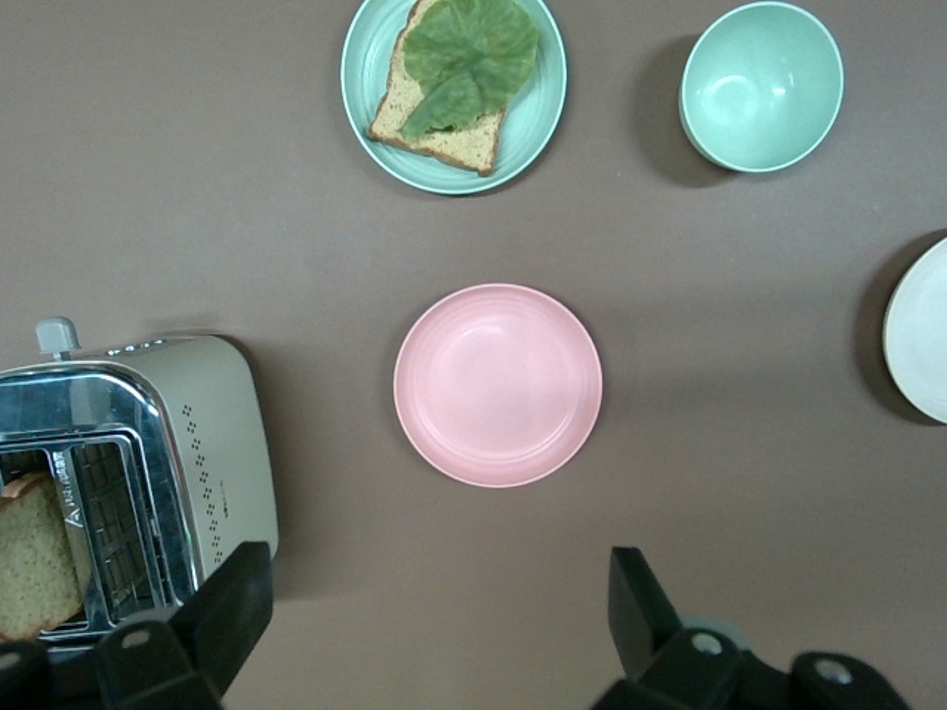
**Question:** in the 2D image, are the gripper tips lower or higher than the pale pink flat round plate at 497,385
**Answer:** Lower.

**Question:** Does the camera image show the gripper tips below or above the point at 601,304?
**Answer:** Below.

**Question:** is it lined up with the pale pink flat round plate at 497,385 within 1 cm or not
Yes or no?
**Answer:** No.

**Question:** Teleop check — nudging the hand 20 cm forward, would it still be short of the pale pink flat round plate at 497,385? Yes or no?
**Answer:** Yes.

